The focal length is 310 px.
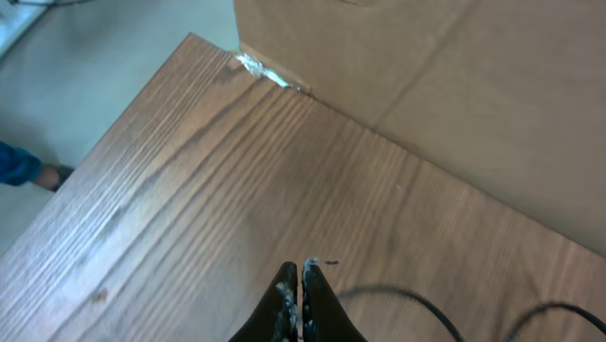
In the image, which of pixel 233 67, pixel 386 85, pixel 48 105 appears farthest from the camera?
pixel 48 105

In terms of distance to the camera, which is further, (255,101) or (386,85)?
(255,101)

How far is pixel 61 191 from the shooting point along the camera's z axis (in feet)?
0.83

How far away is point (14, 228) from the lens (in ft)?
3.14

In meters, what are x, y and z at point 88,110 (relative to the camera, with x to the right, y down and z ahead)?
(-0.756, -0.212, 1.082)

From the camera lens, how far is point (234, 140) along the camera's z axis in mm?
277

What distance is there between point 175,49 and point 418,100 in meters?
0.23

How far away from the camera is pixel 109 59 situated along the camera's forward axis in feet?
3.77

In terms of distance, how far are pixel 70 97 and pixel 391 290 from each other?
128.6 cm

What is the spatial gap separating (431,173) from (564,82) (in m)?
0.13

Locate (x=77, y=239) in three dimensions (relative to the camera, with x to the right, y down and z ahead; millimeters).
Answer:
(-180, 55, 244)

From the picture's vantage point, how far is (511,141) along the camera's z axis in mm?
213

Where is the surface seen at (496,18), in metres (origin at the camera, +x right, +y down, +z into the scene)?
(0.095, -0.075, 0.149)

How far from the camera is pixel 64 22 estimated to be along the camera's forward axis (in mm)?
1186

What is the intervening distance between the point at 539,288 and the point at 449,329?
90mm

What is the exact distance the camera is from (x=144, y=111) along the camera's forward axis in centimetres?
27.9

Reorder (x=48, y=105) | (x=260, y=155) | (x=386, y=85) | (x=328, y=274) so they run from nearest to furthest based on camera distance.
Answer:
(x=386, y=85) < (x=328, y=274) < (x=260, y=155) < (x=48, y=105)

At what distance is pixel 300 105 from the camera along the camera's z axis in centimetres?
29.1

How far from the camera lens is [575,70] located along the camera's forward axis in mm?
151

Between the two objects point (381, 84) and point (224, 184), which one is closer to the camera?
point (381, 84)

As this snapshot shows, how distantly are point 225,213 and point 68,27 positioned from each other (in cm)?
137.7

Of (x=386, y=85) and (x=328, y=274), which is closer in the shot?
(x=386, y=85)

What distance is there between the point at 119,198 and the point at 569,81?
315 millimetres
